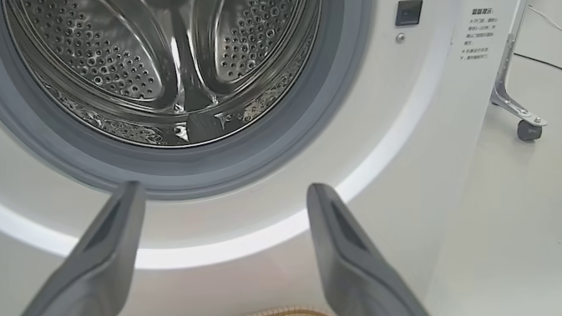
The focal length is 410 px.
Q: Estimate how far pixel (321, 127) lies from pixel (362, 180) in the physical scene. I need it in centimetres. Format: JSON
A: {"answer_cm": 7.5}
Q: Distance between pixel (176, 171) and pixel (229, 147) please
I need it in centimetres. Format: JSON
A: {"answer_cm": 5.6}
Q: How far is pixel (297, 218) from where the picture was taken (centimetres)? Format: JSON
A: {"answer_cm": 44.6}
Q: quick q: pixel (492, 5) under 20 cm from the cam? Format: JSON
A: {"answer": false}
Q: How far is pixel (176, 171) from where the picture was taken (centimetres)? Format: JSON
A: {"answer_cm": 39.1}
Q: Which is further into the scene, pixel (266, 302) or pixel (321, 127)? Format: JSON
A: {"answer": "pixel (266, 302)"}
